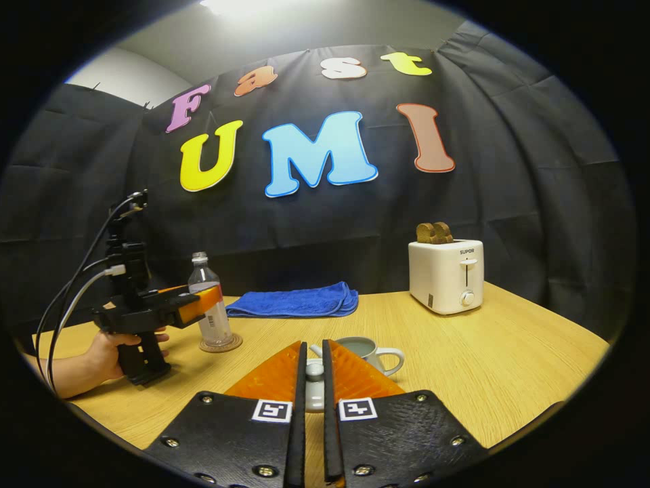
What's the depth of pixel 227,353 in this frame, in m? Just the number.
0.308
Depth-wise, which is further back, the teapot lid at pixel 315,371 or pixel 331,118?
pixel 331,118
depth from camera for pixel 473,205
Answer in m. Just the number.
0.573
